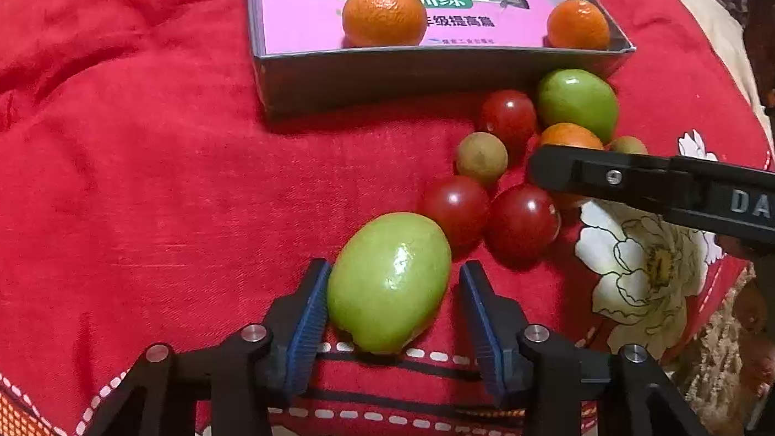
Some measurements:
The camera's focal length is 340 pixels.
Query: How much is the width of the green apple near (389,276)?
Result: Approximately 3.6 cm
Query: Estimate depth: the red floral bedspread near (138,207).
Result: Approximately 10.5 cm
